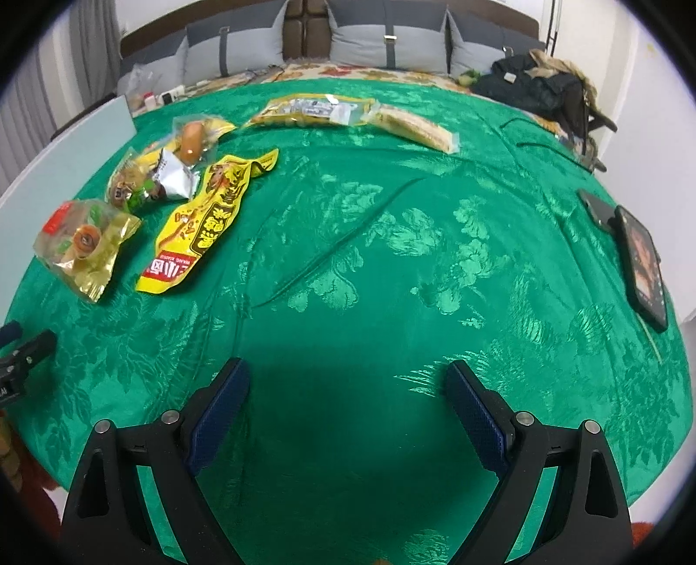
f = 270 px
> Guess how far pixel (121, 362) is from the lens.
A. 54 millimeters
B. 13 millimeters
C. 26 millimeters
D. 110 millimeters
D. 110 millimeters
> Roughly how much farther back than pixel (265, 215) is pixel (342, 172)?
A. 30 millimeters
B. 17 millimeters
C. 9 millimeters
A. 30 millimeters
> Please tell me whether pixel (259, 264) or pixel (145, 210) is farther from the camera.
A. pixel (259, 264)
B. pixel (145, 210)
B. pixel (145, 210)
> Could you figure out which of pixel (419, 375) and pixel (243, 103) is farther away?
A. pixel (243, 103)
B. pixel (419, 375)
A. pixel (243, 103)
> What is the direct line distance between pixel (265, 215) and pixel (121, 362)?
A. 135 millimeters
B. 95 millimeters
A. 135 millimeters
